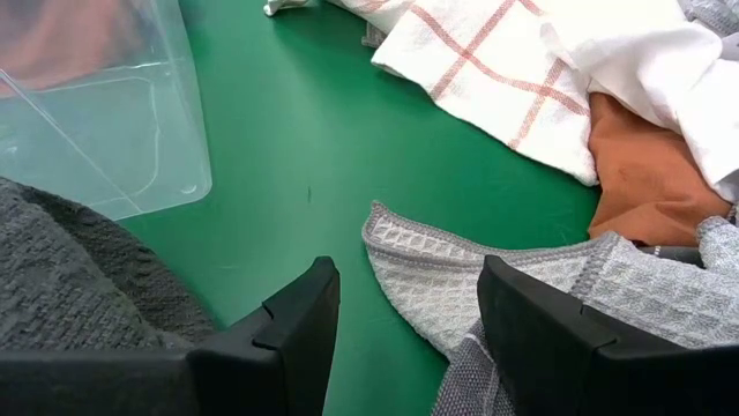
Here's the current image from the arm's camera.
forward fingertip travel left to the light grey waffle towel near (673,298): 8 millimeters
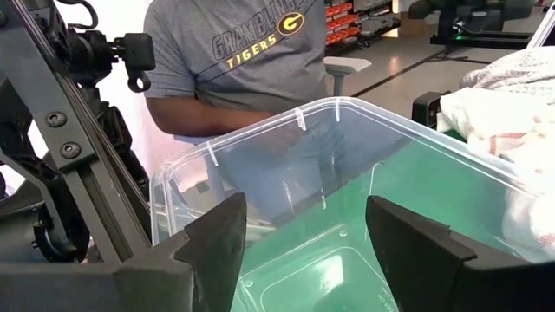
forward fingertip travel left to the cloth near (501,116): 228 millimeters
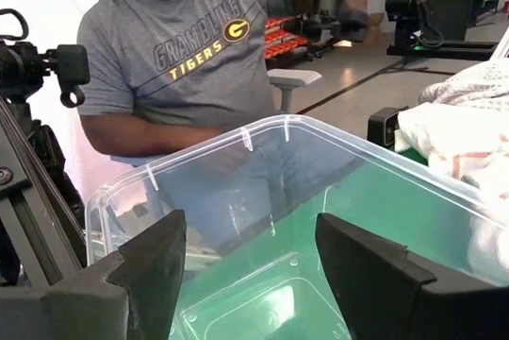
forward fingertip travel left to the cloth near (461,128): 233 millimeters
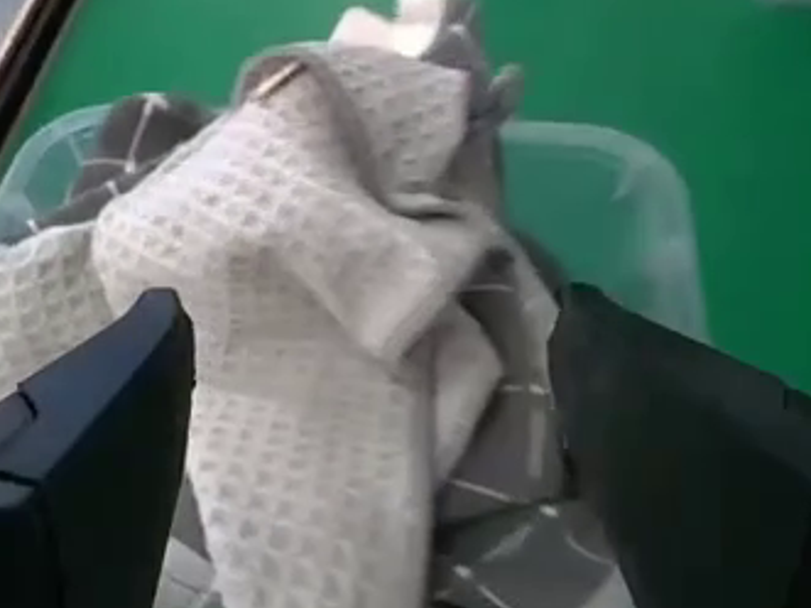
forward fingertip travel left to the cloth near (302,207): 120 millimeters
